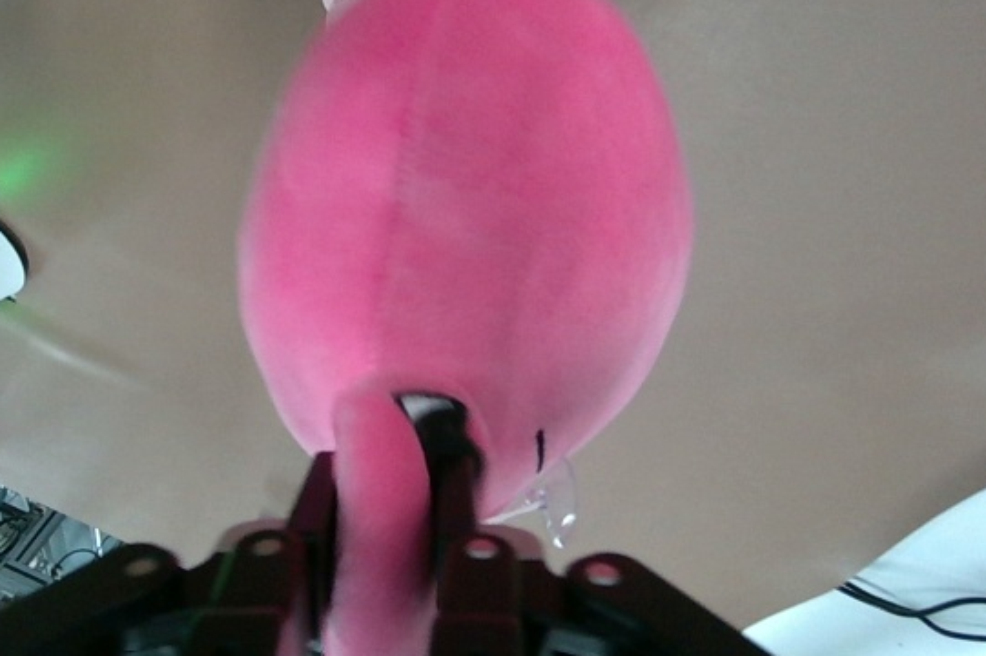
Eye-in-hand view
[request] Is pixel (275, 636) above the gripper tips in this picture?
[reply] no
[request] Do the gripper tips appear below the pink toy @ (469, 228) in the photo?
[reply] yes
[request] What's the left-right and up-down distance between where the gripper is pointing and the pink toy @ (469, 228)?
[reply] right by 0.7 inches; up by 2.7 inches
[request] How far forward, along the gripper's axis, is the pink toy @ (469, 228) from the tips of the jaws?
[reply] 0.8 inches
